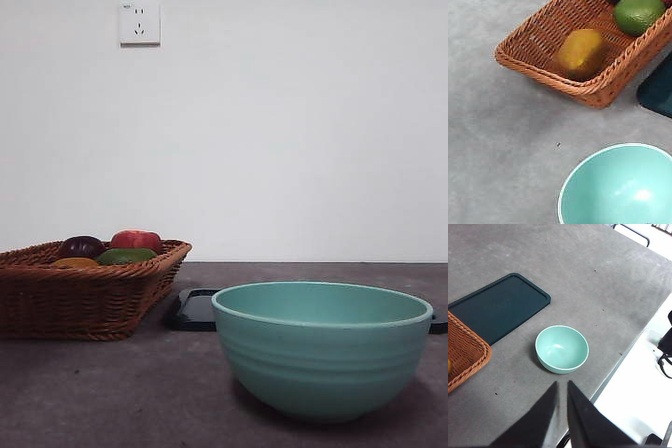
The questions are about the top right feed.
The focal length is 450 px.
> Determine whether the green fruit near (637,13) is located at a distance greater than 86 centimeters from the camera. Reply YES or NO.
NO
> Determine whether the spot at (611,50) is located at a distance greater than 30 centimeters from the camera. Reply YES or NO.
YES
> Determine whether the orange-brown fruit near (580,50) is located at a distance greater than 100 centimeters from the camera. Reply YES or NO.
NO
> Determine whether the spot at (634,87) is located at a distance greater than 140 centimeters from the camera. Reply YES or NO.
NO
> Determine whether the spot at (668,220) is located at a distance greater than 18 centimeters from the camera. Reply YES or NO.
YES
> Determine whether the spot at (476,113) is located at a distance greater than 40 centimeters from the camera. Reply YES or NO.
YES
